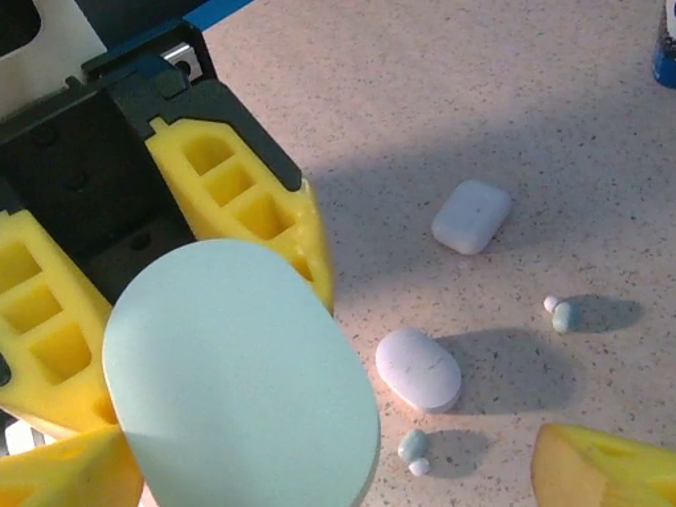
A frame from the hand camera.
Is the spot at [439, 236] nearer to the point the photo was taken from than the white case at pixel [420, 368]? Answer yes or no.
No.

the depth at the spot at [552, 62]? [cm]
Somewhere near 46.9 centimeters.

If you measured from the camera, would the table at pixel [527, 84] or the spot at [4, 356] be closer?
The spot at [4, 356], I think.

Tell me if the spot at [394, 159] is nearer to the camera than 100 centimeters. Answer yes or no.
Yes.

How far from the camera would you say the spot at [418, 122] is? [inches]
Depth: 18.5 inches.

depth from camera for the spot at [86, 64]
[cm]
Estimated at 14.0 centimeters.

